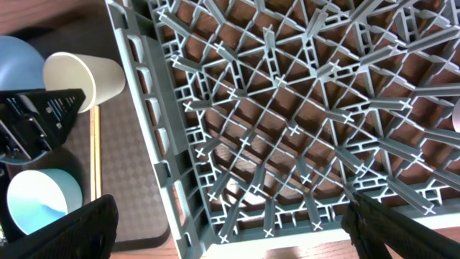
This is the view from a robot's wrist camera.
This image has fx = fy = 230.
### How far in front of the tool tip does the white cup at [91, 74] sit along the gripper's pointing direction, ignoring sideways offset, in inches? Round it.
about 8 inches

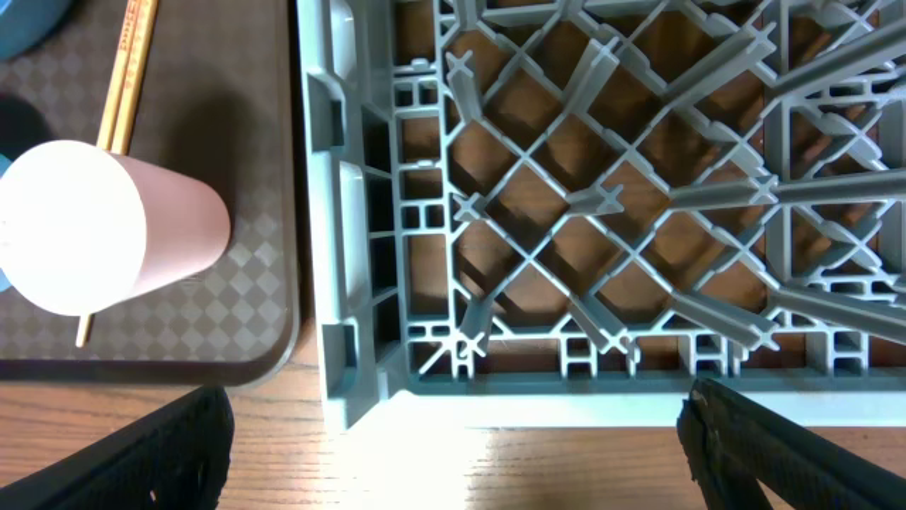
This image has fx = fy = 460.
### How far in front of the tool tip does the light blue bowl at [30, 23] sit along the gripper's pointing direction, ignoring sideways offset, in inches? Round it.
about 9 inches

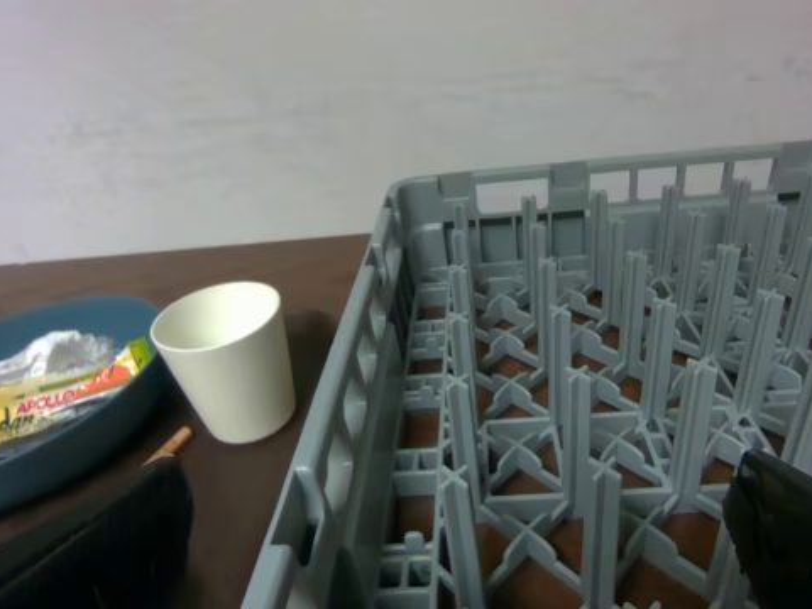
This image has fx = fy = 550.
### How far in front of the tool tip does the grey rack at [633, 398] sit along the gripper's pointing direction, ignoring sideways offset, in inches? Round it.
about 9 inches

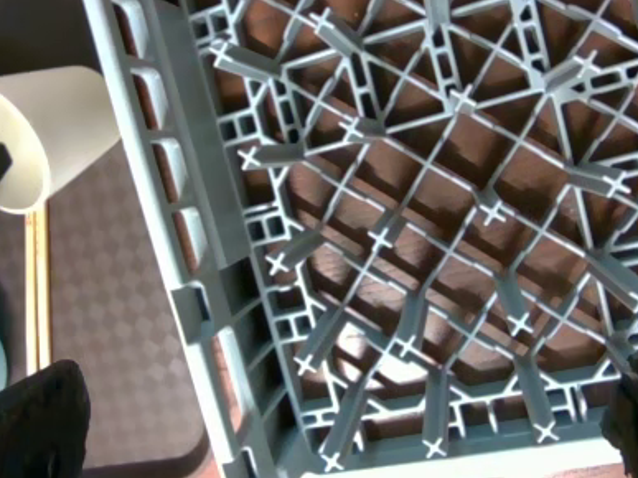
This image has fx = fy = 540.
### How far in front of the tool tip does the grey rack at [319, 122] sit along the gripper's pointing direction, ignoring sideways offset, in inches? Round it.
about 10 inches

